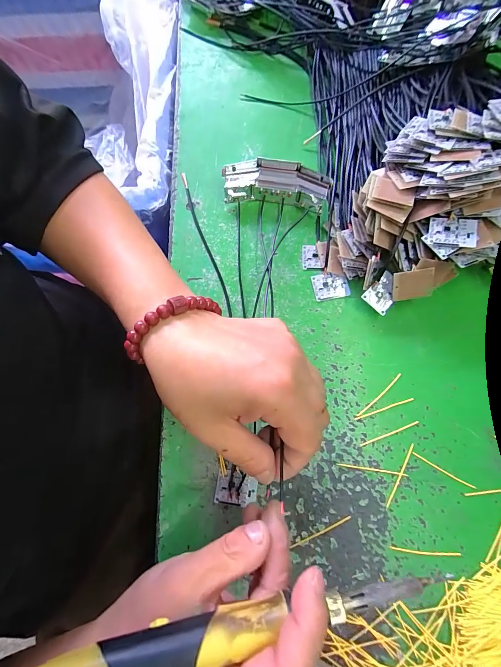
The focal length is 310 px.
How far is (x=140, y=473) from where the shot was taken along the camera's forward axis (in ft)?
1.07

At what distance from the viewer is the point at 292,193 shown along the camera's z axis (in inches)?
11.59

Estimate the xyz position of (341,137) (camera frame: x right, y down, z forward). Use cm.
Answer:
(9.1, -19.7, 30.8)

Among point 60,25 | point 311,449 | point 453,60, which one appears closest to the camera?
point 311,449

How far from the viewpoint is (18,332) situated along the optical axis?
19.2cm

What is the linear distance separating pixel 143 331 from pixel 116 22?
61.3 cm

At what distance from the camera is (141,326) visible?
0.556 ft

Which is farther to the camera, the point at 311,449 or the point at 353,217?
the point at 353,217

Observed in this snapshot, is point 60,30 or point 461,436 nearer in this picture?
point 461,436

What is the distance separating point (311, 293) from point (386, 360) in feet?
0.29

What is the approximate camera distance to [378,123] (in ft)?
0.98

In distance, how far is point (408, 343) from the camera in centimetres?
27.5

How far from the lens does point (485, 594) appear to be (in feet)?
0.74

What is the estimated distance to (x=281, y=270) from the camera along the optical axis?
0.947ft

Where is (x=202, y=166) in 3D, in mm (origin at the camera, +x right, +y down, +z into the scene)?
(-50, -173, 318)

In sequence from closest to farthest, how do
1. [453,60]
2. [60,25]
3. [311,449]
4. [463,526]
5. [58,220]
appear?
[311,449] → [58,220] → [463,526] → [453,60] → [60,25]

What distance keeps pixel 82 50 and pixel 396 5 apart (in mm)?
770

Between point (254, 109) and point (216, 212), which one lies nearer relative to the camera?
point (216, 212)

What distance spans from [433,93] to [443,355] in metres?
0.23

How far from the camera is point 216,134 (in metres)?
0.33

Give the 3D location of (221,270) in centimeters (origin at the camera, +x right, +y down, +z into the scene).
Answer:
(-2.7, -6.0, 29.0)

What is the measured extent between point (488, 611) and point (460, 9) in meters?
0.51

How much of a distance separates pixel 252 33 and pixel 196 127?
0.14m
